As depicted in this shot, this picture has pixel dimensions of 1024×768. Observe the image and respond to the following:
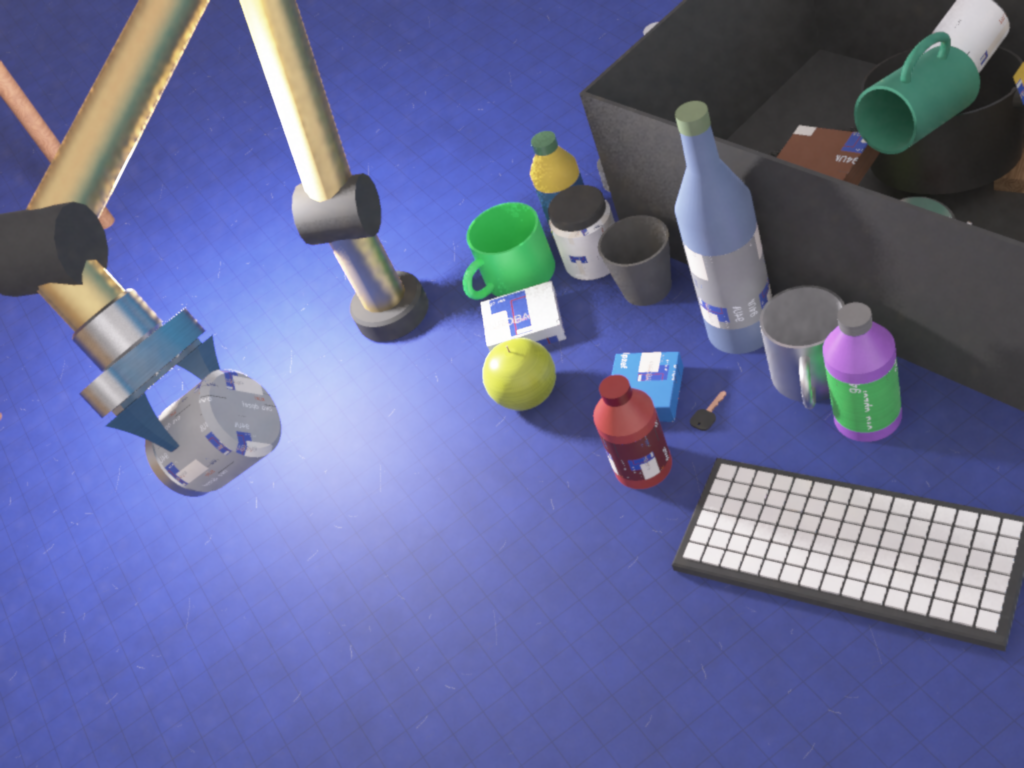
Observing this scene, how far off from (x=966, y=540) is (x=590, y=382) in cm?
44.3

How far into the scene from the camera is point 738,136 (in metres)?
1.55

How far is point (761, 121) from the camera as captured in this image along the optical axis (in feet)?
5.10

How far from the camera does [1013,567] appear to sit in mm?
1056

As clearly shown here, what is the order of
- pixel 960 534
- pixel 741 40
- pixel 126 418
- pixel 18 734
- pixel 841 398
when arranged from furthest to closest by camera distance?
pixel 741 40 > pixel 18 734 > pixel 841 398 > pixel 960 534 > pixel 126 418

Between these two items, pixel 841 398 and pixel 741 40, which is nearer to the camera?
pixel 841 398

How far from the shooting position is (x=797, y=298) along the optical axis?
1.25 m

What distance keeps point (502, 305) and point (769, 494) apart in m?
0.42

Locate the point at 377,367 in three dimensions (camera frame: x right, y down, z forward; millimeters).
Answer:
(-163, -20, 1476)

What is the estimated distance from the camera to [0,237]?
101.9 centimetres

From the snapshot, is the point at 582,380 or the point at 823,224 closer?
the point at 823,224

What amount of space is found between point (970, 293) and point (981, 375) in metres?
0.11

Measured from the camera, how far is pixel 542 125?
1.69 metres

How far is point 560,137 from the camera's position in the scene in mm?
1661

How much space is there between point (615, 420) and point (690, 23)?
521 mm

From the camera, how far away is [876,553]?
110.3 cm

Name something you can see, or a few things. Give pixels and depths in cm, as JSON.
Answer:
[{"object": "jar", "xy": [215, 433], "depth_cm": 103.0}]

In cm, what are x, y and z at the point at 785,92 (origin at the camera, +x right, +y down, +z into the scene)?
(35.4, -37.7, 157.6)
